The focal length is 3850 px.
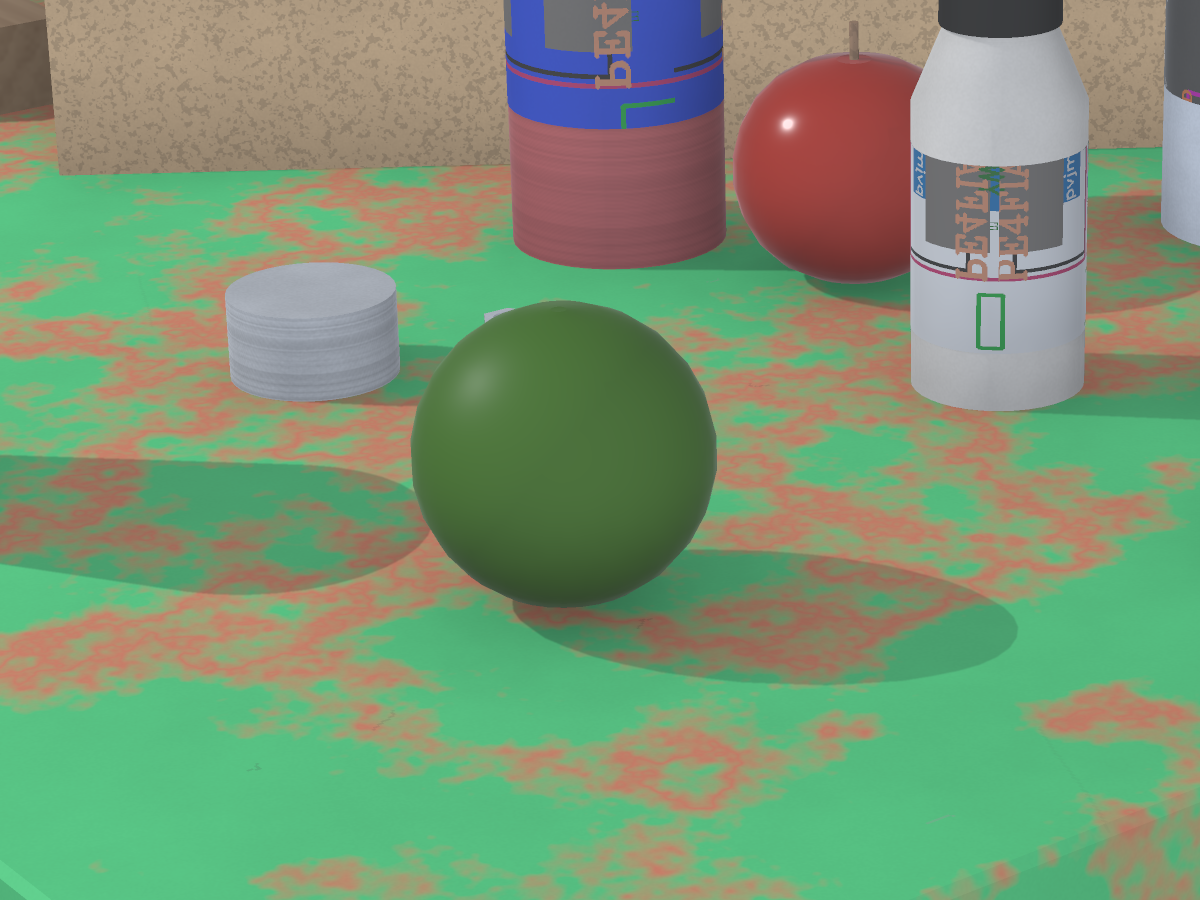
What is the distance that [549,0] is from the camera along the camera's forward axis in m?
1.033

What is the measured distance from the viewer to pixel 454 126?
45.07 inches

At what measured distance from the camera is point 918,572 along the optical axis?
85.5 cm

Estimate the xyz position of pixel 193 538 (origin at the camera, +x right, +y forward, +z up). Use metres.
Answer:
(-0.094, 0.886, -0.020)

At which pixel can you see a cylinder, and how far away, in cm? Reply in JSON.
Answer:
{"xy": [312, 331], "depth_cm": 96.0}

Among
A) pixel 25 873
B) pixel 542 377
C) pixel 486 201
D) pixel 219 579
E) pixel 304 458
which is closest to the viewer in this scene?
pixel 25 873

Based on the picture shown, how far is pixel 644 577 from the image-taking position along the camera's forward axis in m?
0.827

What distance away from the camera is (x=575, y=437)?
804 millimetres

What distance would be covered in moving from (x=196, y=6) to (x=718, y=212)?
176mm

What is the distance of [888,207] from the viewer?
3.299 feet

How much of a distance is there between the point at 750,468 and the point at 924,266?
7.2cm

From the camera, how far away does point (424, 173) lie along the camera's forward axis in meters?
1.143

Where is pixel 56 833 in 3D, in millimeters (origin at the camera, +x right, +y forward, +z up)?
(-106, 749, -75)

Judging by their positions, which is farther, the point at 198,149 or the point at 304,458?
the point at 198,149

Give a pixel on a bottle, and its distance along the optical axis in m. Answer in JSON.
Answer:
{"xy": [998, 210], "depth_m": 0.927}

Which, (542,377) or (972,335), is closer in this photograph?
(542,377)

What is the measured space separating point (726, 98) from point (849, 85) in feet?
0.438

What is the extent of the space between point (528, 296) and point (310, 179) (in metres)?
0.129

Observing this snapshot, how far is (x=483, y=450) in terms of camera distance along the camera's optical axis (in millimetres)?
808
